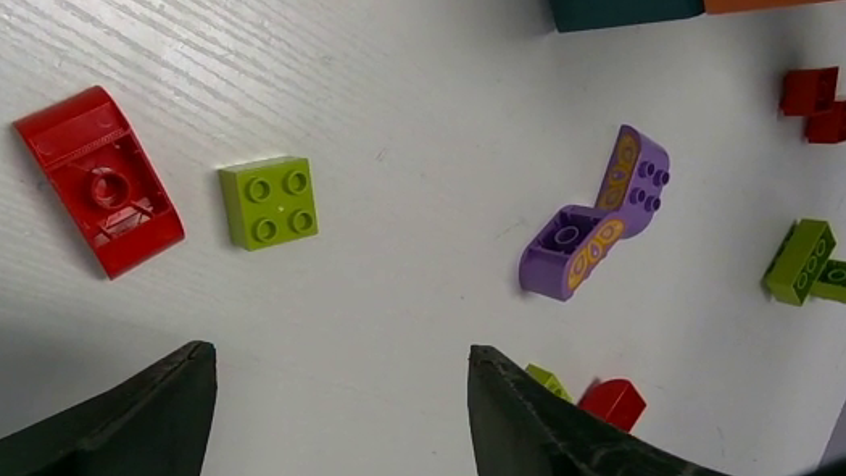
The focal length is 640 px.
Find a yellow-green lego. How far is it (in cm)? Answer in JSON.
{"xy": [268, 192], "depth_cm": 24.6}
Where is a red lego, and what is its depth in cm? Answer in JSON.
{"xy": [81, 142], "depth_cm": 20.9}
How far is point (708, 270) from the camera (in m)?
0.462
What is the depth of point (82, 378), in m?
0.245
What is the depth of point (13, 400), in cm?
23.4
